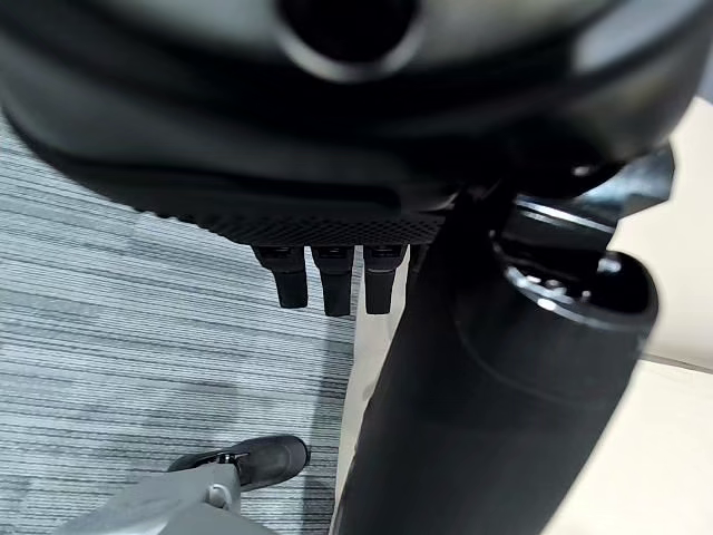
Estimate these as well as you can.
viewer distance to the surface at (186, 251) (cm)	60.4
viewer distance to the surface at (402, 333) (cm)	7.6
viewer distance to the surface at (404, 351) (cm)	7.4
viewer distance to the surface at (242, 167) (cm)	5.5
